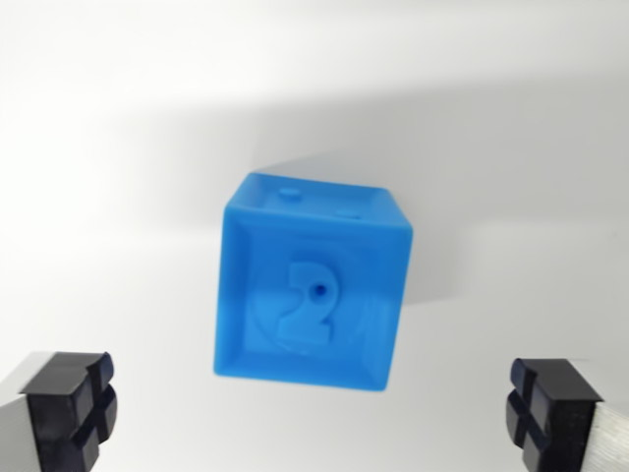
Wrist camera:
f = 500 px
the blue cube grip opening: 0.05 metres
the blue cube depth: 0.14 metres
